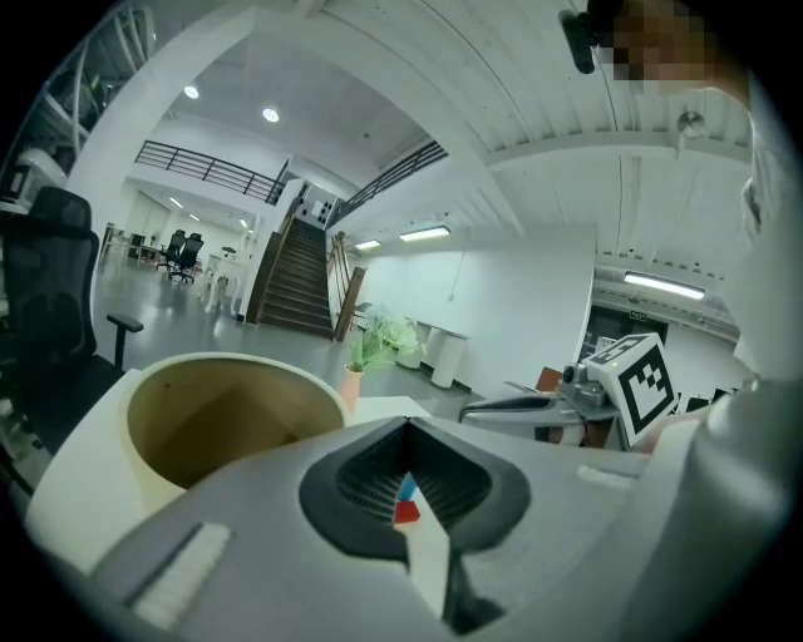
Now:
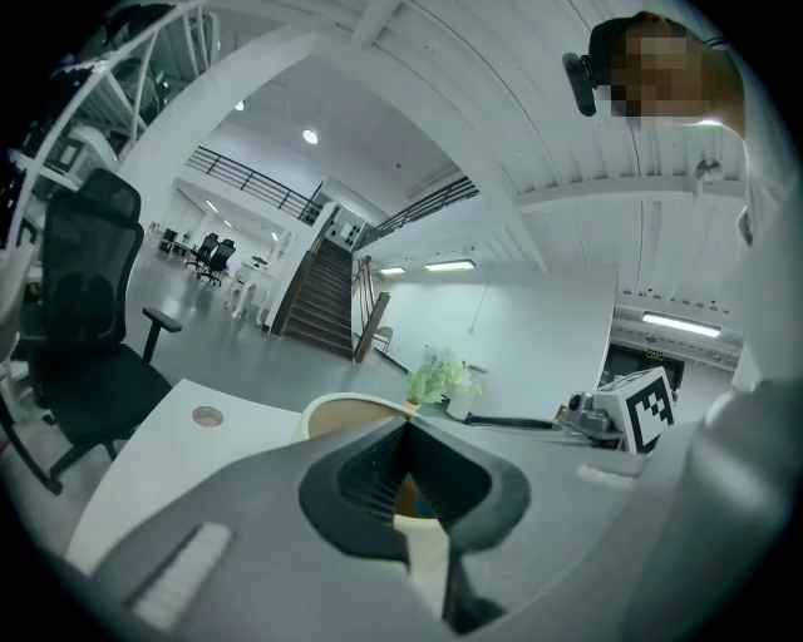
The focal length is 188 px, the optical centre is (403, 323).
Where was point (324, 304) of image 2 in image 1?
[299, 286]
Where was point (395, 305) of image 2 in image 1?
[373, 279]
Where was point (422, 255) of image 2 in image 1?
[396, 225]
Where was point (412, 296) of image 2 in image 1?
[389, 269]
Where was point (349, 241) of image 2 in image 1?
[321, 219]
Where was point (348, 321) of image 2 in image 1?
[325, 301]
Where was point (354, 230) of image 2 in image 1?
[326, 206]
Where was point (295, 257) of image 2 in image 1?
[262, 241]
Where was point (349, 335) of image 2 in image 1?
[328, 315]
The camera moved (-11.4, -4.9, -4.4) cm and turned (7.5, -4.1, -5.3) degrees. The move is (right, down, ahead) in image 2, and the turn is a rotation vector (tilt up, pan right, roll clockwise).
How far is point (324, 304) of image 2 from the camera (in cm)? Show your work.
Same point in image 1: (299, 286)
Lens distortion: too large to triangulate
Depth by eye ≈ 344.0 cm
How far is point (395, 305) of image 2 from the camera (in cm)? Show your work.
Same point in image 1: (373, 279)
Lens distortion: small
Corrected for the turn = (373, 279) rotated by (-7.5, 4.1, 5.3) degrees = (390, 303)
Shift in x = 390 - 395 = -5 px, too small to triangulate
Depth by eye ≈ 464.5 cm
